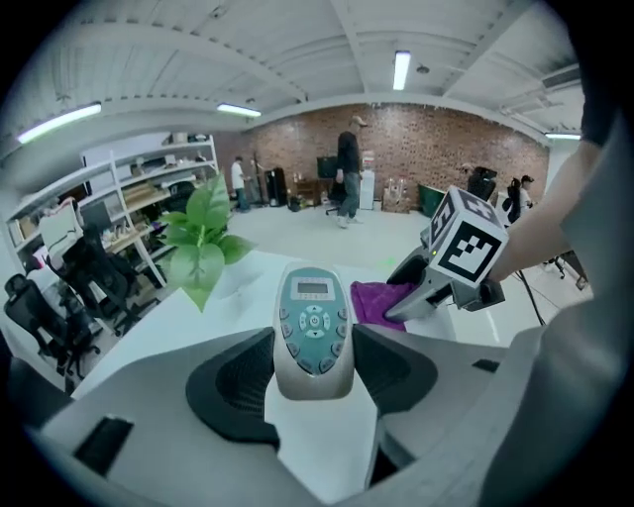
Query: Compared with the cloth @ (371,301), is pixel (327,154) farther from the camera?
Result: yes
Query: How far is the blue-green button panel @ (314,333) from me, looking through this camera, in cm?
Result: approx. 8.7 cm
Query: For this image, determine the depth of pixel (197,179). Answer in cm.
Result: approx. 238.1 cm
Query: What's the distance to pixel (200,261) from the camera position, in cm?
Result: approx. 15.4 cm
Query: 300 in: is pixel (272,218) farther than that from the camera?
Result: no
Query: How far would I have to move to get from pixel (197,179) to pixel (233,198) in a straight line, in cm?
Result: approx. 166.1 cm
